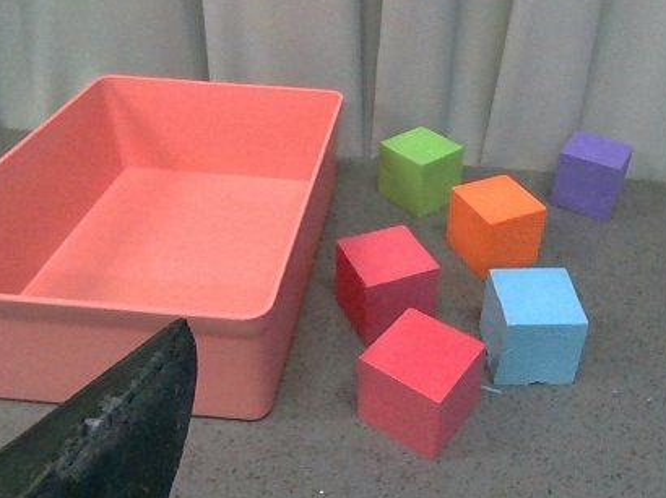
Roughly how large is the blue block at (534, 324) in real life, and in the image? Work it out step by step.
Real size ≈ 8.1 cm
Opposite edges: (534, 268), (534, 382)
Size in the image = 382 - 268 = 114 px
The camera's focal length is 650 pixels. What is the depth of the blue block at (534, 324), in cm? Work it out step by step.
Depth = focal length * real size / size in the image = 650 * 8.1 / 114 = 46.2 cm
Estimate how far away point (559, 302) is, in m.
0.450
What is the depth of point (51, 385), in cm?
41.1
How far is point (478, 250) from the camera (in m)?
0.557
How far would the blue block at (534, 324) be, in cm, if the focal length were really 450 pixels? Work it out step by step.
Depth = focal length * real size / size in the image = 450 * 8.1 / 114 = 32.0 cm
